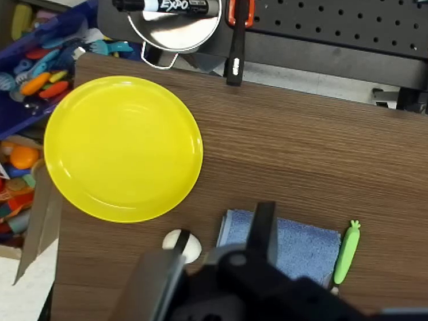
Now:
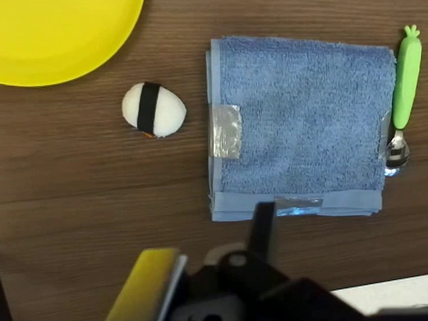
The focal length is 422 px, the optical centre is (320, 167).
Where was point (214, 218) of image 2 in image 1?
hidden
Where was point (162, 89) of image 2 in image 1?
[191, 235]
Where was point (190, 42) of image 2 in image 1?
[214, 207]
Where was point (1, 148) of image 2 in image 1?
[79, 250]
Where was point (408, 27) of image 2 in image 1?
[353, 221]
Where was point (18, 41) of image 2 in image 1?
[113, 191]
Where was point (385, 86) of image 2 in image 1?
[330, 258]
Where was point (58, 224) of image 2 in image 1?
[97, 304]
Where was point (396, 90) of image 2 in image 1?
[338, 259]
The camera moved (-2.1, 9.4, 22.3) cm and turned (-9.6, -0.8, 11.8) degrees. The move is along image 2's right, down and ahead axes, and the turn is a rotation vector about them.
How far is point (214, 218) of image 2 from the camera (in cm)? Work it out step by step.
Same point in image 1: hidden, so can't triangulate
Estimated depth ≈ 40.2 cm
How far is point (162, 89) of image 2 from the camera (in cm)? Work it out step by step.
Same point in image 1: (191, 235)
Lens distortion: small
Corrected for the turn = (191, 235) rotated by (9.6, 0.8, -11.8) degrees = (209, 188)
Shift in y = 188 − 89 = 99 px
Pixels from centre = 188 − 167 = 21 px
Depth = (focal length × move down − pixels from centre × move ahead) / shift = (422 × 9.4 − 21 × 22.3) / 99 = (3966.8 − 468.3) / 99 = 3498.5 / 99 = 35.3 cm
